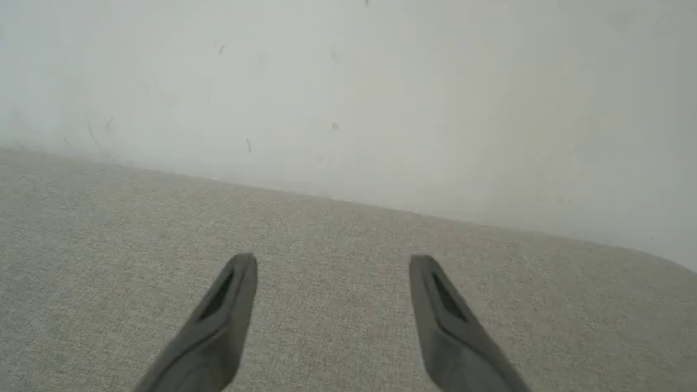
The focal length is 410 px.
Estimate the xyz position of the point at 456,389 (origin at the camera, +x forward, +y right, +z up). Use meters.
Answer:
(0.077, 0.020, -0.037)

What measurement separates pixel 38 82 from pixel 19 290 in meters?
0.459

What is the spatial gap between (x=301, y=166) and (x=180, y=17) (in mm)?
240

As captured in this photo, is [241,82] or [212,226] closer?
[212,226]

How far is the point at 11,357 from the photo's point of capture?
0.234 metres

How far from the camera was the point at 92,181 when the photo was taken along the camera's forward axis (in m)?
0.438

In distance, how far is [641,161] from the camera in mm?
485

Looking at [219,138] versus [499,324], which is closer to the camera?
[499,324]

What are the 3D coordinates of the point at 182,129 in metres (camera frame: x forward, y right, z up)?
(0.589, -0.243, 0.097)

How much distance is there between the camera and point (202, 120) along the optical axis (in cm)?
57.4

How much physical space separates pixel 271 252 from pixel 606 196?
0.424 m

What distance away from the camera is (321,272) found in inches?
13.13

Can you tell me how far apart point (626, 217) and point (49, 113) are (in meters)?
0.840

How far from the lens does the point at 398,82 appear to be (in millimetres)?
494

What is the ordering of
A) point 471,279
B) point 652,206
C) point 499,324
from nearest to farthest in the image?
1. point 499,324
2. point 471,279
3. point 652,206

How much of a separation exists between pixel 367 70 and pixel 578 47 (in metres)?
0.225

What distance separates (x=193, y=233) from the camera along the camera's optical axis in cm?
36.3

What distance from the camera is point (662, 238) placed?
527 mm

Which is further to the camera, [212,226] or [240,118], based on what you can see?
[240,118]

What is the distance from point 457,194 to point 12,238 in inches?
19.09

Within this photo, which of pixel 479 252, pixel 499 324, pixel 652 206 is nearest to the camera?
pixel 499 324

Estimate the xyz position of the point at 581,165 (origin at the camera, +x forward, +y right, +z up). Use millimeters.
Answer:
(501, 280, 36)

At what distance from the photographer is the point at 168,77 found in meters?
0.550
